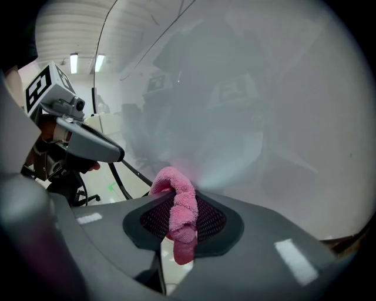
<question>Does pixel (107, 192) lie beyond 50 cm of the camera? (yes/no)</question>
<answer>yes</answer>
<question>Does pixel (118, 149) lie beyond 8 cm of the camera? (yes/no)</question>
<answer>yes</answer>
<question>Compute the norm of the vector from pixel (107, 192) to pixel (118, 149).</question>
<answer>~1.510 m</answer>
